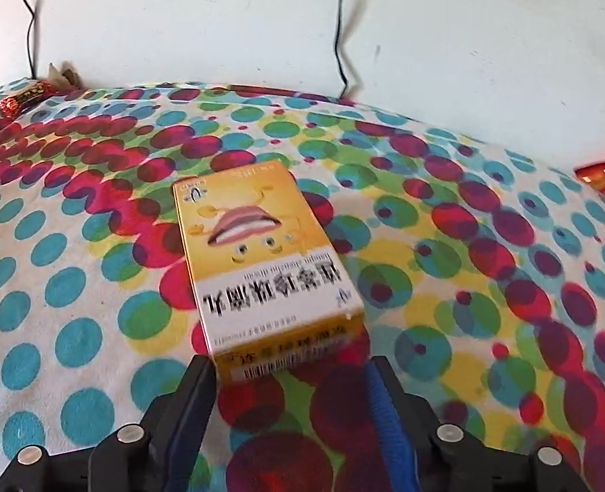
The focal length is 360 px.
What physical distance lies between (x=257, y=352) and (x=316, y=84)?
0.754 ft

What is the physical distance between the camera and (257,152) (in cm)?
21.6

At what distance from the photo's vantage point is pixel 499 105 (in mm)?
224

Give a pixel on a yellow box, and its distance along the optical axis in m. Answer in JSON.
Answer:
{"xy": [262, 270], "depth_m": 0.117}

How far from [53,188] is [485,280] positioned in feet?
0.868

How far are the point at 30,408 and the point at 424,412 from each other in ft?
0.480

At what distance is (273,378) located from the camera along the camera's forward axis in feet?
0.401

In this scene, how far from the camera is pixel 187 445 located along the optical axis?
0.247 ft

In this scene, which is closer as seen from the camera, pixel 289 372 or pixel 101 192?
pixel 289 372

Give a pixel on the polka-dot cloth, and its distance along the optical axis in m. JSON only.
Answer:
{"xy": [522, 345], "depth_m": 0.131}

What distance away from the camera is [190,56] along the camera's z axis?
274mm

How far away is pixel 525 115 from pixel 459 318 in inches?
7.27

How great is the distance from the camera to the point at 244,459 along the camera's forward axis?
102mm

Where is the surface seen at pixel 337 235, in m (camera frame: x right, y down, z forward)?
(0.017, -0.005, 0.171)

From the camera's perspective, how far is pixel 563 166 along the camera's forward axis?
23.2 centimetres

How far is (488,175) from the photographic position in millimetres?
215

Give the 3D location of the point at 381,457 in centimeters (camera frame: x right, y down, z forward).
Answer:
(2.7, 7.0, 10.3)

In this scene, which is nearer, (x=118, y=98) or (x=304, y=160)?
(x=304, y=160)

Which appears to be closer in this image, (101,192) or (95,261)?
(95,261)
